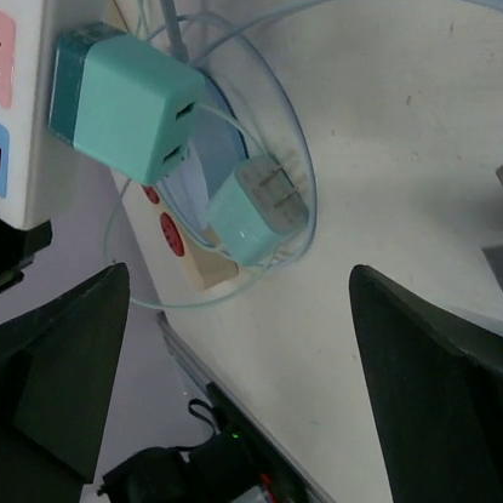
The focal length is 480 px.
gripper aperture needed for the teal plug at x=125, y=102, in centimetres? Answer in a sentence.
The true width of the teal plug at x=125, y=102 is 5cm.
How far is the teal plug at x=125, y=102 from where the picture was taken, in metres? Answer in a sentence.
Relative to the camera, the teal plug at x=125, y=102 sits at a depth of 0.15m.
